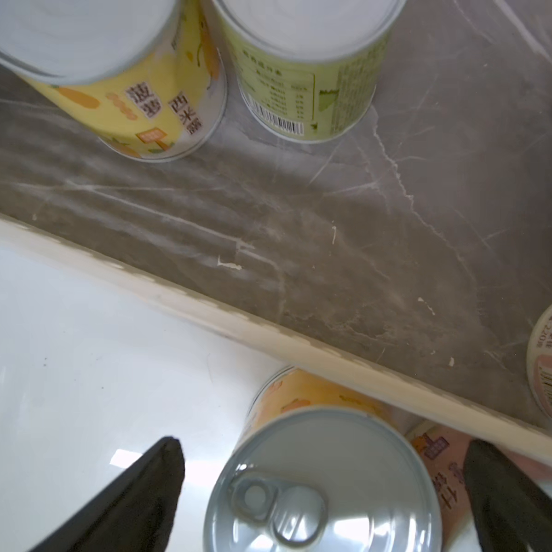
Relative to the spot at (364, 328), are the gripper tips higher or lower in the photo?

Lower.

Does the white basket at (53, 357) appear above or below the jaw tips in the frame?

Above.

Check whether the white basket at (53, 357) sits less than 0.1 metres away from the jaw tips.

No.

